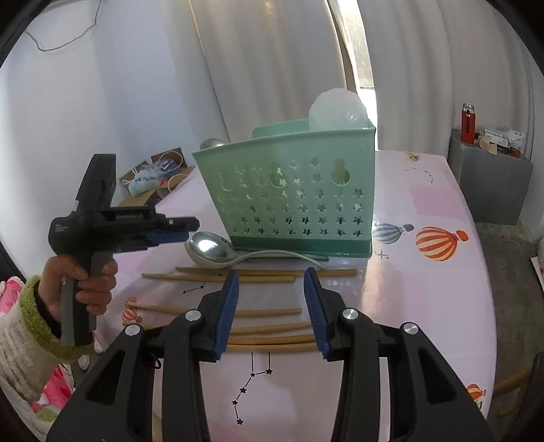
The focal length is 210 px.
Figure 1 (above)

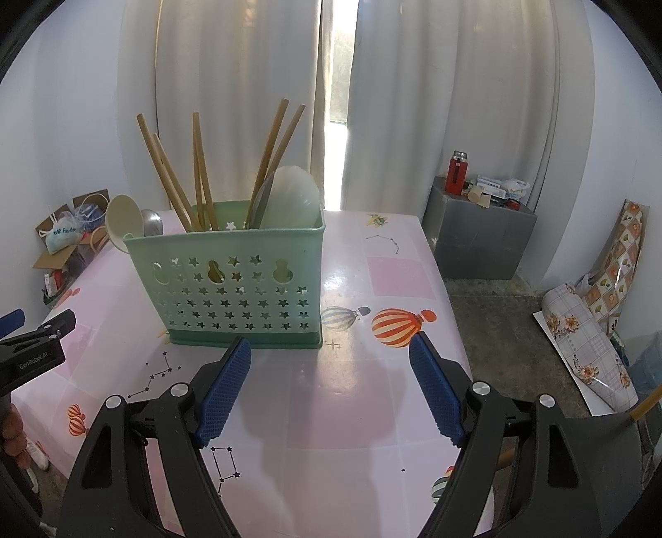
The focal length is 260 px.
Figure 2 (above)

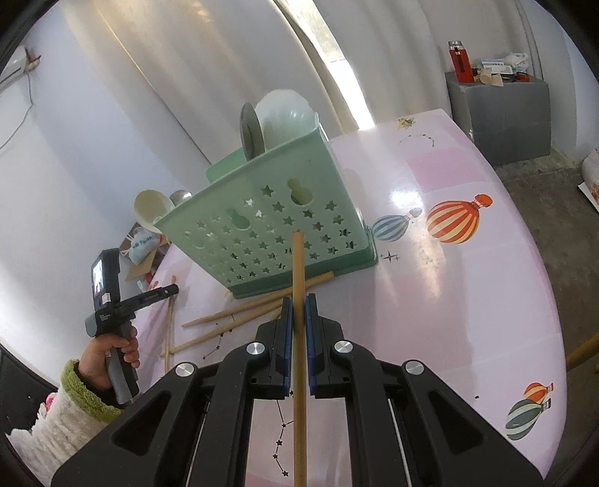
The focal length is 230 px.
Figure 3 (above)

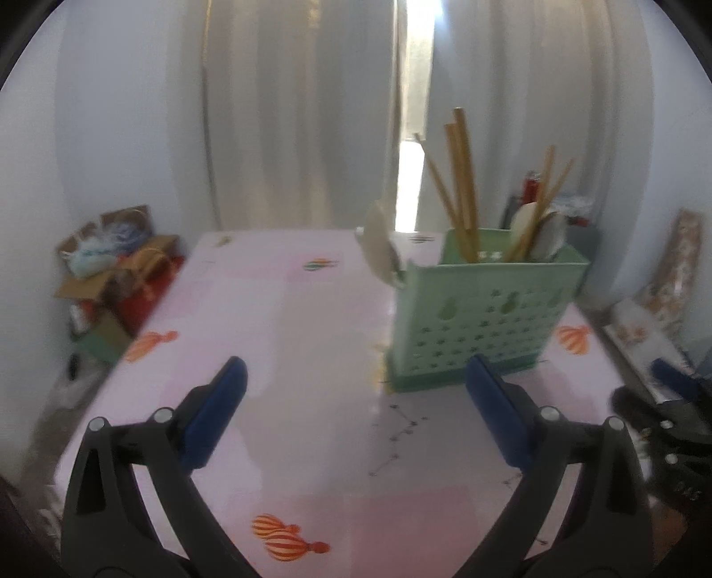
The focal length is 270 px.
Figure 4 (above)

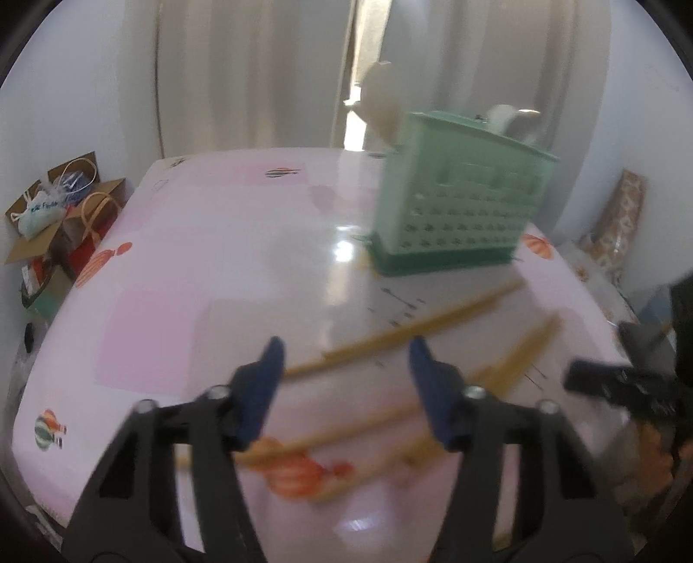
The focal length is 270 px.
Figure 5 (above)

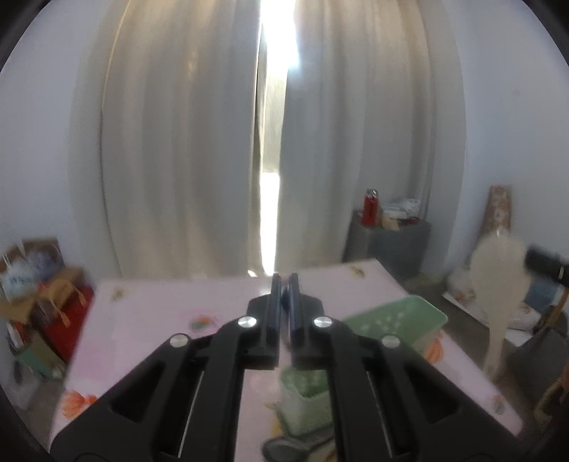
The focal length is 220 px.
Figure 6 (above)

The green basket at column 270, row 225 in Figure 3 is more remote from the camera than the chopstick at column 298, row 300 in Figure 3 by 7cm.
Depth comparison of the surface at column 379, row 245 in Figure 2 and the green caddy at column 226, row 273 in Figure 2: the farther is the surface at column 379, row 245 in Figure 2.
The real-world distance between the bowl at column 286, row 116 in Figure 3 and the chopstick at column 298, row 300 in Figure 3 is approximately 13cm.
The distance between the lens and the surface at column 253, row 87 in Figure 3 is 92cm.
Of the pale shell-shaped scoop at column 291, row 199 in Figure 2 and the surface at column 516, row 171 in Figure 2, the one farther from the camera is the surface at column 516, row 171 in Figure 2.
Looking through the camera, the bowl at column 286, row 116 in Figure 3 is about 16cm away.
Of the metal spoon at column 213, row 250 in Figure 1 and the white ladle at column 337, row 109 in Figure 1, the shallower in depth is the white ladle.
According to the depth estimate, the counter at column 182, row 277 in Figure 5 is 19cm from the camera.
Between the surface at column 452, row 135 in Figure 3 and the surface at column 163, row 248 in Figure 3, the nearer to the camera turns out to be the surface at column 452, row 135 in Figure 3.
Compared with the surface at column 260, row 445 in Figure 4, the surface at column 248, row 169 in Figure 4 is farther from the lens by 88cm.
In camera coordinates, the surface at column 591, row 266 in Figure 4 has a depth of 106cm.
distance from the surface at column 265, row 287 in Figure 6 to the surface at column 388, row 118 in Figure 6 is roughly 125cm
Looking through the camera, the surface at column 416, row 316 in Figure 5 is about 20cm away.
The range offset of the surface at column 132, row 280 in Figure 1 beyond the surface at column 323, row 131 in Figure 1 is 13cm.
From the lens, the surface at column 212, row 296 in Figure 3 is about 31cm away.
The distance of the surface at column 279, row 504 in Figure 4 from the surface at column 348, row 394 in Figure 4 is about 14cm.
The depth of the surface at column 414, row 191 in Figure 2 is 109cm.
